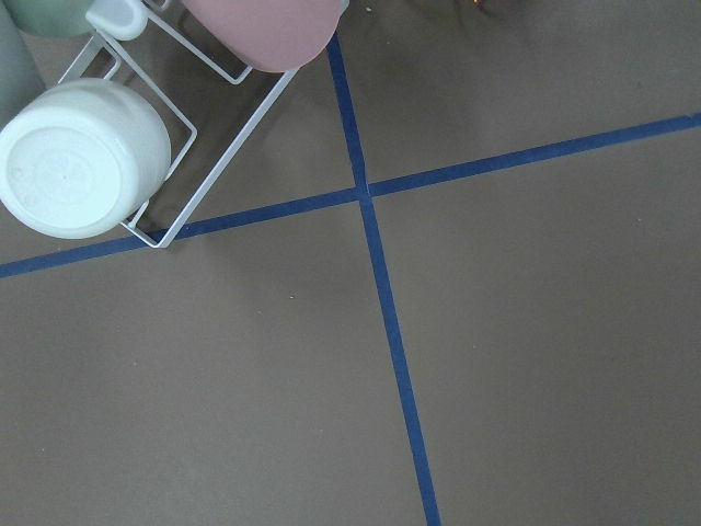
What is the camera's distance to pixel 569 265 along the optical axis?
363mm

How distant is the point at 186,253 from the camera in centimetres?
37.5

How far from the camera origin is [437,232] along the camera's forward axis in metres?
0.37

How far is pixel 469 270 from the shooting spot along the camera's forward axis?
366mm

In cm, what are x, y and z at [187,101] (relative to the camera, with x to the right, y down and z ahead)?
(-11.9, -12.0, 37.1)

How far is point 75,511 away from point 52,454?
4.7cm

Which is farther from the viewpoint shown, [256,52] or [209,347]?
[209,347]

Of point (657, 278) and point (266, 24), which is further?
point (657, 278)

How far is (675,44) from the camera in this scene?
356mm

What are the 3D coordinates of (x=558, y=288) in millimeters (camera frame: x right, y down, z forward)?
(148, 16, 364)

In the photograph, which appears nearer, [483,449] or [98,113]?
[98,113]

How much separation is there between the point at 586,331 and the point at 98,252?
0.36m

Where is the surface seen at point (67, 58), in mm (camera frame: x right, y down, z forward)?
(-210, -153, 375)

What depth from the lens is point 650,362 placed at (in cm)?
36.2

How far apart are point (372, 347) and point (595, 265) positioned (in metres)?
0.17

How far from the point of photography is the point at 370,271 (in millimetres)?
370

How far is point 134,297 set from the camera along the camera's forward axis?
1.240ft

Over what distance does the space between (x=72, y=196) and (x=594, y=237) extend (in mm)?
325

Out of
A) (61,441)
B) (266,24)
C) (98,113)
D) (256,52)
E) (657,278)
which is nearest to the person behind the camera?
(98,113)

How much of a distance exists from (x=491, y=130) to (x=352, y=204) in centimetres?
11.2

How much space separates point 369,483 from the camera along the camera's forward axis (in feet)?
1.23

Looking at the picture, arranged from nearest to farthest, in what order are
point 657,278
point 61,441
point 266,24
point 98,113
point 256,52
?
point 98,113
point 266,24
point 256,52
point 657,278
point 61,441

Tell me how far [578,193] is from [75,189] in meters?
0.32
